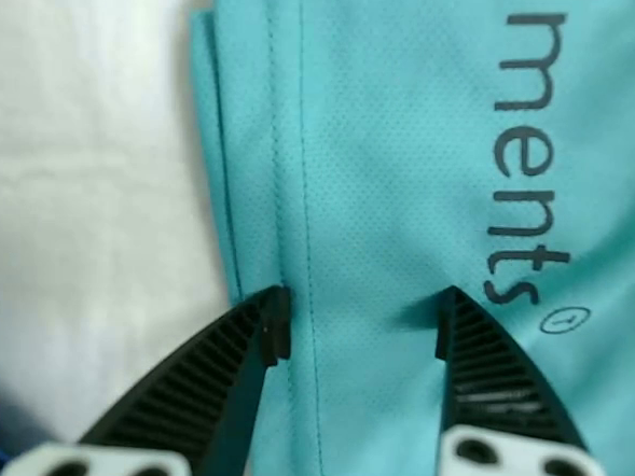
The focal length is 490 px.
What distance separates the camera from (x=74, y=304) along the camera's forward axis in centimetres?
12.8

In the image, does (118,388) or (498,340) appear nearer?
(498,340)

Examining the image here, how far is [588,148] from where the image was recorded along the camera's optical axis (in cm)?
12.2

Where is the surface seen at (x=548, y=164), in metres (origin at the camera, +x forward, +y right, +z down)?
(0.123, 0.058, -0.019)

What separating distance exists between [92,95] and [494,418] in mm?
109

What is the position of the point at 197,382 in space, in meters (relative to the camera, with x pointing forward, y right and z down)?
(0.096, -0.023, 0.028)

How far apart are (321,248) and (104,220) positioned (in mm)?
55

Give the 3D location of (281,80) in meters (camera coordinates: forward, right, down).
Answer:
(0.111, -0.008, -0.036)

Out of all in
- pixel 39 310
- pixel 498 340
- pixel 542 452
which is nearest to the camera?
pixel 542 452

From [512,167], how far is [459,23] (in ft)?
0.12

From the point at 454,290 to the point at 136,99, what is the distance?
0.09m

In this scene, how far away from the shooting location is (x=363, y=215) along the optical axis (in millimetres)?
121

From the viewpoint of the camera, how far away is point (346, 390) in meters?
0.14

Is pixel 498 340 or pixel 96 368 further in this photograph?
pixel 96 368

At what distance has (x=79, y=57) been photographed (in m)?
0.11

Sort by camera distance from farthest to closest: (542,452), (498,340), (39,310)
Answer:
(39,310)
(498,340)
(542,452)

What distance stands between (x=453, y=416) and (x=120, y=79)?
3.97 inches

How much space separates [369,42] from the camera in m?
0.11

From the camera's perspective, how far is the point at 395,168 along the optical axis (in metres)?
0.12

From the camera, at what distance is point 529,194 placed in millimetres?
124

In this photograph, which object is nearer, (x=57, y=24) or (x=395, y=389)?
(x=57, y=24)

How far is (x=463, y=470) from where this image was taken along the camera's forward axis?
7.2cm

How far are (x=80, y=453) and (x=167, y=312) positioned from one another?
0.185 feet
